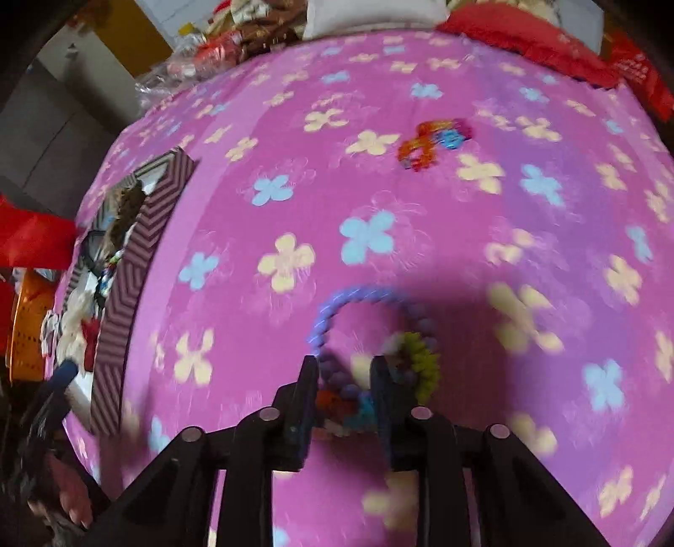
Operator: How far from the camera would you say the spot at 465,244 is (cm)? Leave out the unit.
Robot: 14.2
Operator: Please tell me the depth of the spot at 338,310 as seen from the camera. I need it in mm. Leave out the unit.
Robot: 150
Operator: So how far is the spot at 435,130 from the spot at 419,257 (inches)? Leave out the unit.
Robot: 5.0
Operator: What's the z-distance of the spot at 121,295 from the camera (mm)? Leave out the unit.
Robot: 184
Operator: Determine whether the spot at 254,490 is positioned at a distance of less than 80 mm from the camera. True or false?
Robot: true
